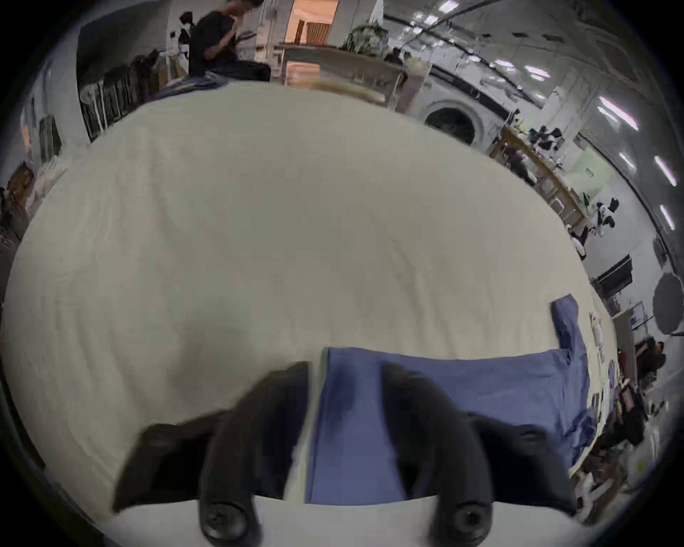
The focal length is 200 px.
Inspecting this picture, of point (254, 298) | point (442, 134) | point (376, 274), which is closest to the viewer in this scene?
point (254, 298)

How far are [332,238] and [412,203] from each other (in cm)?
14.3

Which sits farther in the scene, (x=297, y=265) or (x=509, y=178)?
(x=509, y=178)

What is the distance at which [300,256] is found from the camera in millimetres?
202

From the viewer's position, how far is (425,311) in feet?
0.677

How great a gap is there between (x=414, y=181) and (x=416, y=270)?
18.2cm

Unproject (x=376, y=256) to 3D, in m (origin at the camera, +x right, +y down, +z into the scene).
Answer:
(0.038, -0.020, 0.224)

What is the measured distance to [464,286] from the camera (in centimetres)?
23.5

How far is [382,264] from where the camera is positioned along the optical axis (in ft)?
0.727

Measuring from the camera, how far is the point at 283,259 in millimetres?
197

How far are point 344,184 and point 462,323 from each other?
0.766 feet

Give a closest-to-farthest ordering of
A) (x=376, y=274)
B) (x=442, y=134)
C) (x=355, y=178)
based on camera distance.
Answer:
(x=376, y=274) < (x=355, y=178) < (x=442, y=134)

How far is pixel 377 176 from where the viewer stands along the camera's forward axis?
28.9cm

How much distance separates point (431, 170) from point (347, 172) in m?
0.206

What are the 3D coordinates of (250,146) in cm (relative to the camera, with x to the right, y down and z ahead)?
(-14.6, -20.2, 25.9)

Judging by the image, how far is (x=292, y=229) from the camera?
0.214 m

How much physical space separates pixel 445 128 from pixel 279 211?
135.4 centimetres

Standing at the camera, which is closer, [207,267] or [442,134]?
[207,267]

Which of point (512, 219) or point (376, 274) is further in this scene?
point (512, 219)

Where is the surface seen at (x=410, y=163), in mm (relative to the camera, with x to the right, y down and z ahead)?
(134, -216, 346)

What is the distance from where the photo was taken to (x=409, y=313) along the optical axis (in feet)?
0.665

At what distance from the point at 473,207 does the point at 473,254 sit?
0.450ft

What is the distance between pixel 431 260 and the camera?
9.42 inches
